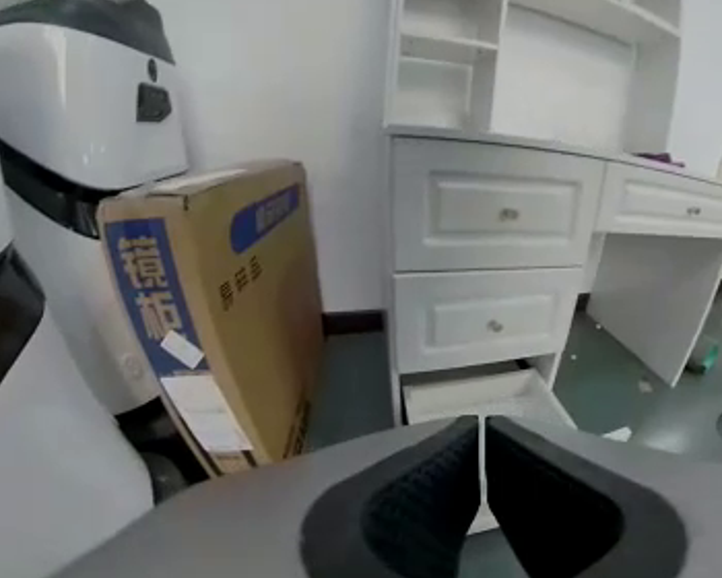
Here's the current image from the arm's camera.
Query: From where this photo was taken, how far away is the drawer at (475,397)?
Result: 710 millimetres
